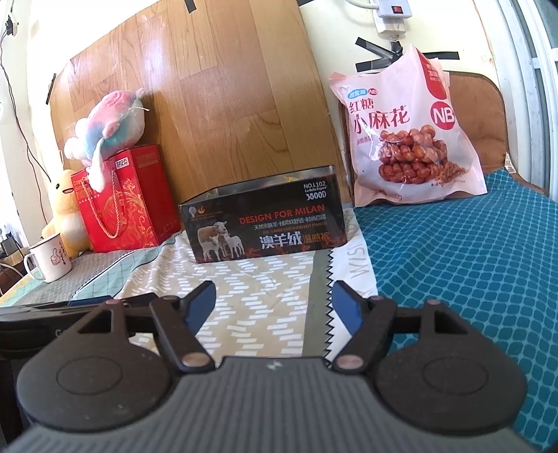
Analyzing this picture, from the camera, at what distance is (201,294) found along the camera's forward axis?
4.47 inches

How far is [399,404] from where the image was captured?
0.127 feet

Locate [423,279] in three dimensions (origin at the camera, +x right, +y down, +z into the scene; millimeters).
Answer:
(126, 46, 189)

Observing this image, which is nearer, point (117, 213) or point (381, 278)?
point (381, 278)

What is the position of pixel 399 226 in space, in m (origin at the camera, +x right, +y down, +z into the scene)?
(0.151, 0.002, 0.284)

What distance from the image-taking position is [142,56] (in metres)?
0.436

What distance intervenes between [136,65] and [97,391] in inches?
24.87

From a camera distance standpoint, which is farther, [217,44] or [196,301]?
[217,44]

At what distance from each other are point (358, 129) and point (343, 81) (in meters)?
0.101

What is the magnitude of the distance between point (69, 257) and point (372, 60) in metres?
0.787

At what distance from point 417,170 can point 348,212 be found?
0.412 feet

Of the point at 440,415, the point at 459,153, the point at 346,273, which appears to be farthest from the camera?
the point at 459,153

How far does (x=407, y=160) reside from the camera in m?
0.321

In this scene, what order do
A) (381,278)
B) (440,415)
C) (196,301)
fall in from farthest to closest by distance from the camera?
(381,278) → (196,301) → (440,415)

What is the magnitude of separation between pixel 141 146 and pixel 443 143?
1.711 ft

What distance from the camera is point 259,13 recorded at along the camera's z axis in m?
0.370

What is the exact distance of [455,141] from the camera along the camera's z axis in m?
0.290

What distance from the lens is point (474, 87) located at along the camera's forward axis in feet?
1.125

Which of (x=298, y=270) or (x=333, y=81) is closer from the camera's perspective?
(x=298, y=270)

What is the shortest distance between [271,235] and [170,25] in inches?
19.75

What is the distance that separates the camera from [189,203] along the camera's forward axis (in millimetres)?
315

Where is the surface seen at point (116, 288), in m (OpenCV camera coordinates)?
(-0.220, 0.090, 0.310)

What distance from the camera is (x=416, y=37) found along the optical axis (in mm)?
345
